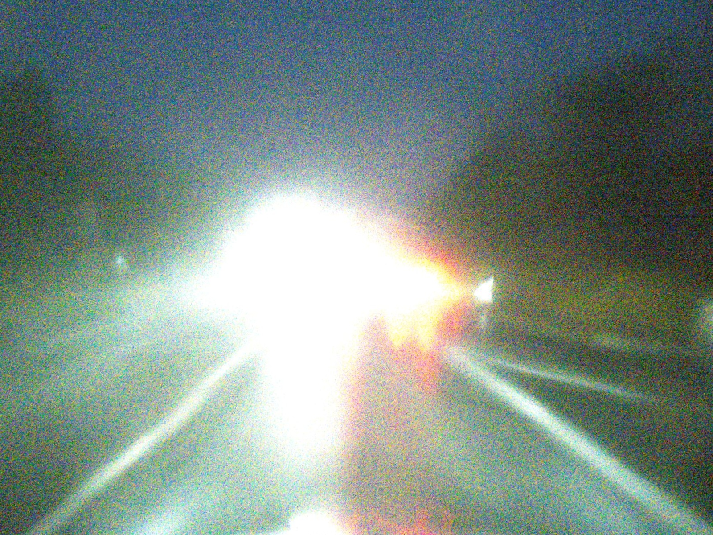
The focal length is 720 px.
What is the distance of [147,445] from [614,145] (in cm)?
3292

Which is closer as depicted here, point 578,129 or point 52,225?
point 578,129

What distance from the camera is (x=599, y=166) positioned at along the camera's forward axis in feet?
115

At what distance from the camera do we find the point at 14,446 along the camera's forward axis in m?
5.87

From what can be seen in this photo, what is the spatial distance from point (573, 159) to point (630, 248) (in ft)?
29.6

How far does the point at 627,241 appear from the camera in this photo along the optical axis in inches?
1223

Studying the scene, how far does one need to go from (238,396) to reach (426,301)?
27.5m

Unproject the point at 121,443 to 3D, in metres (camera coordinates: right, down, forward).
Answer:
(-1.92, 1.37, 5.93)

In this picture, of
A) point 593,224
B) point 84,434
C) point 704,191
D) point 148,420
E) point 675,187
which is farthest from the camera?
point 593,224

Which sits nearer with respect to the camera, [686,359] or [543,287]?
[686,359]

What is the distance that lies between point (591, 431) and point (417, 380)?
2996mm

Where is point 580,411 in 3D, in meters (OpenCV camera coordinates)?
(2.21, 1.35, 7.08)

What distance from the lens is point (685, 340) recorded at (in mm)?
15467

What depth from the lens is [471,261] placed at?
32770 mm

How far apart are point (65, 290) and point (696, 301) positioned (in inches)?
801

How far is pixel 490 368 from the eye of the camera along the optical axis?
408 inches

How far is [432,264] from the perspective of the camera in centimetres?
3498

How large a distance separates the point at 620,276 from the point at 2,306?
71.2ft

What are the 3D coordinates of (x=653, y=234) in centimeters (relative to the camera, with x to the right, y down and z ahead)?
(1118, -119, 2689)

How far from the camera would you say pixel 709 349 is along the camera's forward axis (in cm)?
1519

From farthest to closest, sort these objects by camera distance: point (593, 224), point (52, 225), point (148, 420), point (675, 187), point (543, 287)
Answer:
point (52, 225)
point (543, 287)
point (593, 224)
point (675, 187)
point (148, 420)

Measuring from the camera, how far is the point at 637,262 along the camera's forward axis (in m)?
28.1

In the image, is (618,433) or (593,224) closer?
(618,433)
